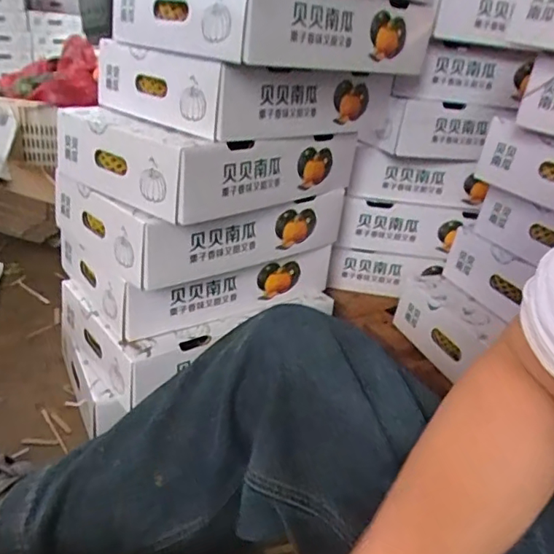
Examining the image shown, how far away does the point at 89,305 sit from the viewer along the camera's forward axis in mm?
752

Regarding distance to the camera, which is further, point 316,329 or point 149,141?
point 149,141

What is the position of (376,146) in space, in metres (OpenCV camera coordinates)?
(0.159, -0.209, 0.846)

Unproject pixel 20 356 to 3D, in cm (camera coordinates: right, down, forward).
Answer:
(-45.0, 13.8, 92.3)

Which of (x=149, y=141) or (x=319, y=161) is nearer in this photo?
(x=149, y=141)

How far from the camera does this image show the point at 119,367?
0.681m

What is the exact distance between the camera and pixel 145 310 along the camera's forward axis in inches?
26.87

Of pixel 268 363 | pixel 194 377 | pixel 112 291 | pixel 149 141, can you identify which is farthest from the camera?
pixel 112 291

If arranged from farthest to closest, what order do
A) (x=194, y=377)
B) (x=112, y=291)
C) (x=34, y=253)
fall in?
1. (x=34, y=253)
2. (x=112, y=291)
3. (x=194, y=377)

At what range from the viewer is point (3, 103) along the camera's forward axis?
5.220 ft

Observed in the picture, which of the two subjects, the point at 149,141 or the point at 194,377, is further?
the point at 149,141

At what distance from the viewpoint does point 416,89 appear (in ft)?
2.663

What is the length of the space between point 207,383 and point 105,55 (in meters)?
0.480

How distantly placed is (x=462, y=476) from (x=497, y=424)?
0.040 metres

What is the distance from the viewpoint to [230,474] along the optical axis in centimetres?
49.1

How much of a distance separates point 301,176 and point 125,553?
48.9cm

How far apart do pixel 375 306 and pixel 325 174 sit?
278 millimetres

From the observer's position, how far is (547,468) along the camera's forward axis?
1.033 ft

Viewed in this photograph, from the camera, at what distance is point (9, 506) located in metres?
0.523

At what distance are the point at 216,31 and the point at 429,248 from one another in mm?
533

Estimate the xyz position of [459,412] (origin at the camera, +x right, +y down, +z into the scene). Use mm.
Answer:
(114, 84, 329)

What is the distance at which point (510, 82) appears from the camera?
842 mm

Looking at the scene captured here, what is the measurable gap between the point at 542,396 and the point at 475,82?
644 millimetres
